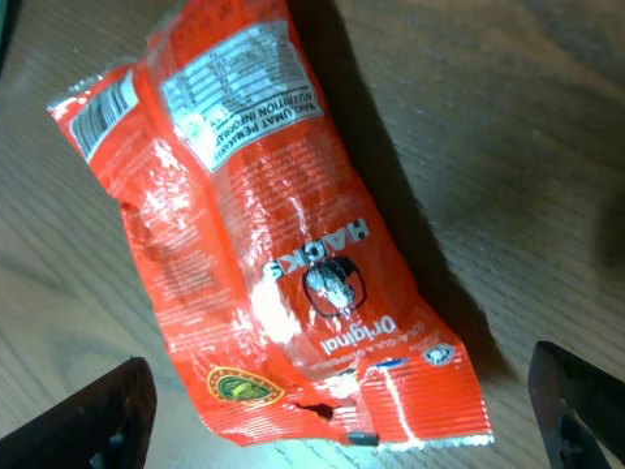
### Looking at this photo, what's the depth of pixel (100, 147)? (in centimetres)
15.1 centimetres

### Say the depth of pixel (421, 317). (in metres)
0.124 metres

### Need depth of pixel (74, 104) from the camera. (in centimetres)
15.9 centimetres

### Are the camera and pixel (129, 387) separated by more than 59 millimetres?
yes

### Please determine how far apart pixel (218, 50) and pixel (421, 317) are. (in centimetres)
9.8 centimetres

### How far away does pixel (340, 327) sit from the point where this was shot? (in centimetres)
12.3 centimetres

